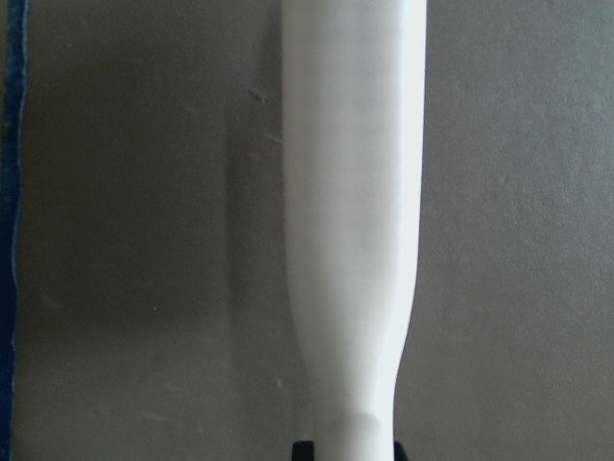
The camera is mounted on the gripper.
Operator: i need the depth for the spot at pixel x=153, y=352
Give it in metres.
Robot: 0.209
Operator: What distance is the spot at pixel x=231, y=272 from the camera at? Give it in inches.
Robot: 8.1
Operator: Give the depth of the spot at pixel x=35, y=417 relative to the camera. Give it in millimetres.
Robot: 210
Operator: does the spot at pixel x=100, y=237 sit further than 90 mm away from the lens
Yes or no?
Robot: yes
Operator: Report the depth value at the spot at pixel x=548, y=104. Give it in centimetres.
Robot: 20.1
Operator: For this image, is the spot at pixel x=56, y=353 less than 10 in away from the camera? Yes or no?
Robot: yes
